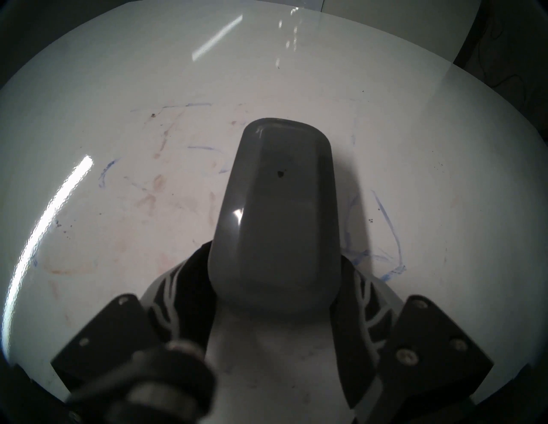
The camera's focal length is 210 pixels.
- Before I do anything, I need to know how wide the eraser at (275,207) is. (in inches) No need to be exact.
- 2 inches.
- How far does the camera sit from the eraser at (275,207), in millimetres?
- 99 millimetres.
